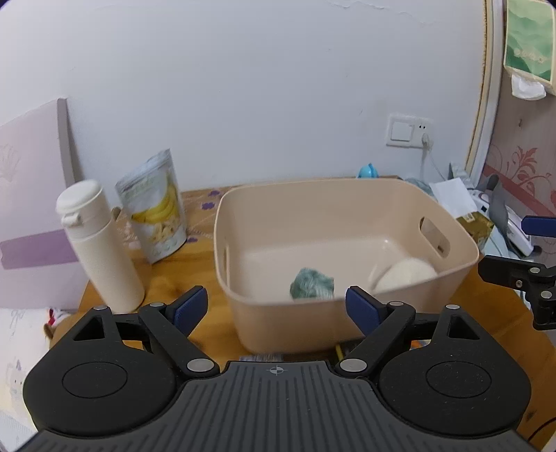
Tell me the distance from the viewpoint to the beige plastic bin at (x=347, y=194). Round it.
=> 0.38 metres
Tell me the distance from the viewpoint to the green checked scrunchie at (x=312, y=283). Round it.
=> 0.29 metres
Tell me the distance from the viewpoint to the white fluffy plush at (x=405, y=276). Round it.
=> 0.29 metres
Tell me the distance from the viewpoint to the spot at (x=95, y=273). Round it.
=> 0.26 metres
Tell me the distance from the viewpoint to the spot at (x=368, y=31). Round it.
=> 0.45 metres
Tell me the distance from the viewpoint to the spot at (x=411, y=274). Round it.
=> 0.29 metres
